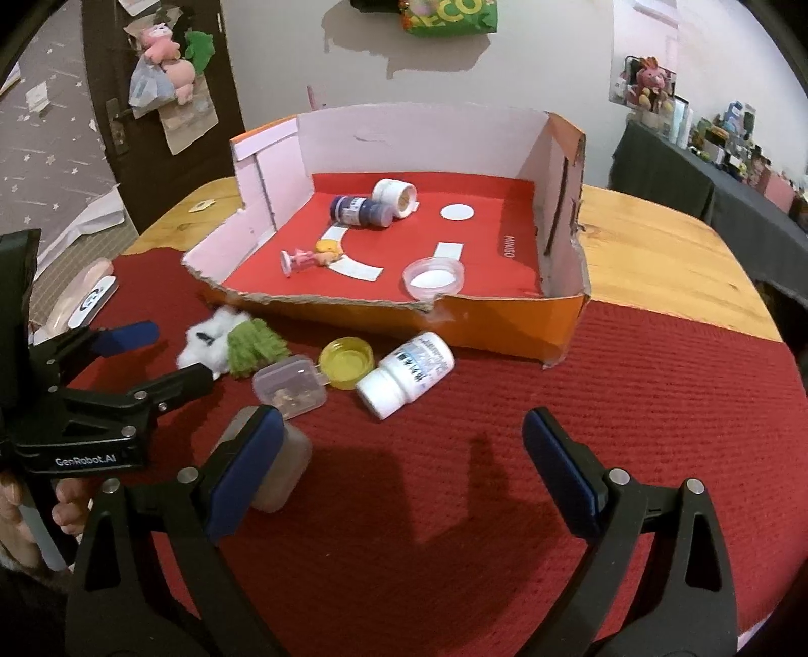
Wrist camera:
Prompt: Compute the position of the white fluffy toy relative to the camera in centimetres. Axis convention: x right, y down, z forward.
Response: -12.9, 1.6, 17.8

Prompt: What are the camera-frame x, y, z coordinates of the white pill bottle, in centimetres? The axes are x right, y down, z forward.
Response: 1.0, 1.8, 14.8

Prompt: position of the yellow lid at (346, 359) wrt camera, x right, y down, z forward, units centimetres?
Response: -3.0, 2.0, 17.4

